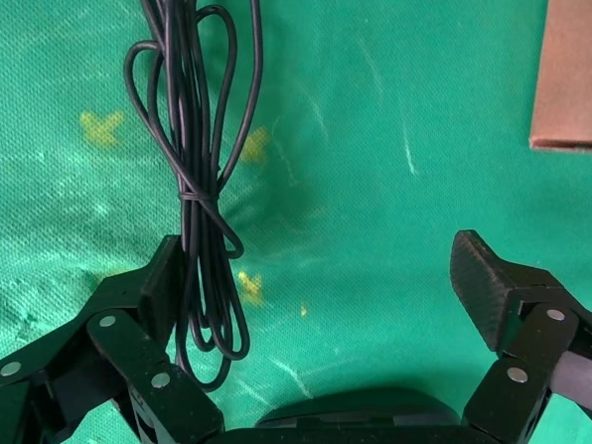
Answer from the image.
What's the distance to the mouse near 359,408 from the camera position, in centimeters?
19.4cm

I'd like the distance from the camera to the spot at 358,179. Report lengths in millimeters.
181mm

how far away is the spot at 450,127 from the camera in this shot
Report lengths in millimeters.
191mm

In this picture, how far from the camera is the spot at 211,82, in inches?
6.1in

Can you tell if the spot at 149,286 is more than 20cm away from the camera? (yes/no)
No

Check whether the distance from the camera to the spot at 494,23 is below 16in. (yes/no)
Yes

